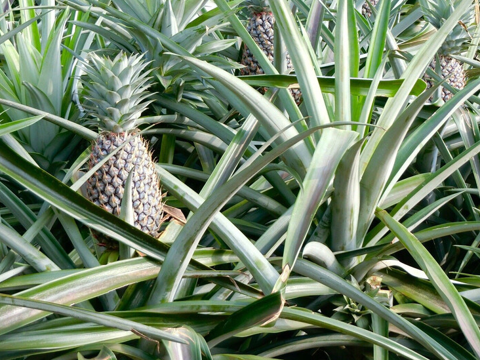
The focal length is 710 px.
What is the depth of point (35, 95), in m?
1.43
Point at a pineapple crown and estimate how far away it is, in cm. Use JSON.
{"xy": [115, 91], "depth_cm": 123.1}
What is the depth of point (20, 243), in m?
1.14
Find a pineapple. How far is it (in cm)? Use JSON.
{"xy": [120, 132], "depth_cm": 125.0}
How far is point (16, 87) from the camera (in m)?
1.48
